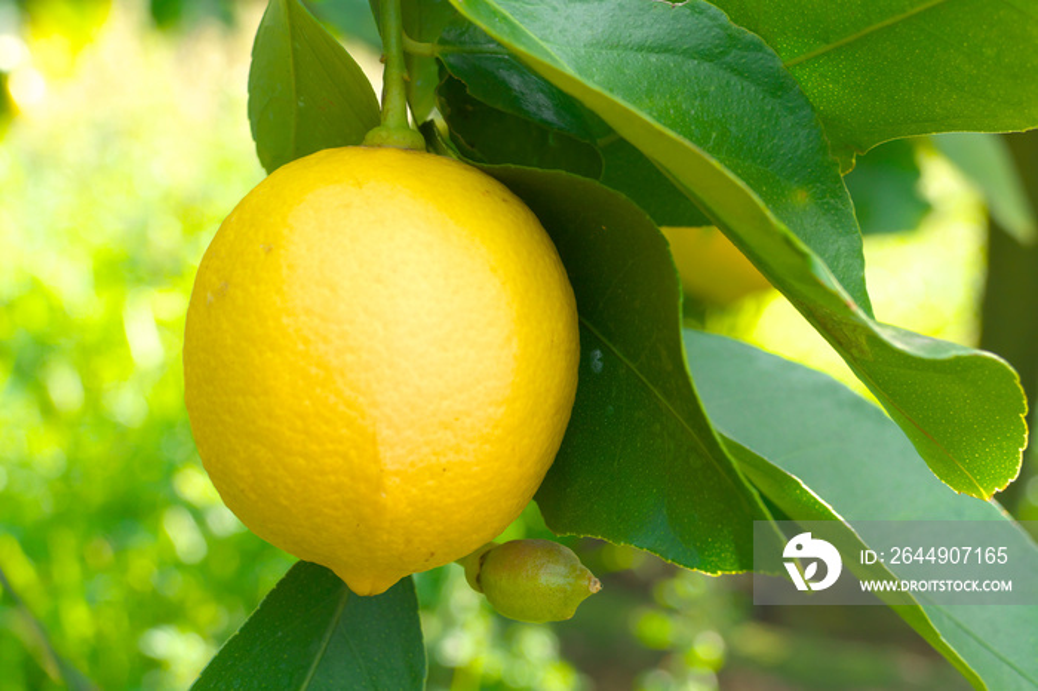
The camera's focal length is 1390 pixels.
How wide is the green fruit, for grasping purposes?
1.5 cm
Give an estimate of the overall length of the green fruit.
[a] 5.2 cm [b] 2.4 cm [c] 1.2 cm [d] 11.1 cm
[b]
distance from camera to the green fruit?
[a] 7.0 cm [b] 13.3 cm [c] 3.7 cm [d] 25.3 cm
[d]
